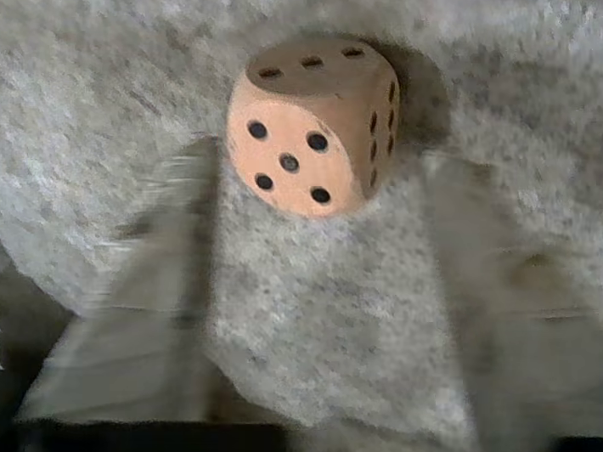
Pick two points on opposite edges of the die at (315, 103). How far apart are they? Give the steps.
True size ≈ 6.5 cm
Opposite edges: (302, 216), (323, 36)
Size in pixels = √((323 - 302)² + (216 - 36)²) = 181 px
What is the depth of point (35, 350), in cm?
55.6
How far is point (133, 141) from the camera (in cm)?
28.9
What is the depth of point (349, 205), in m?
0.19
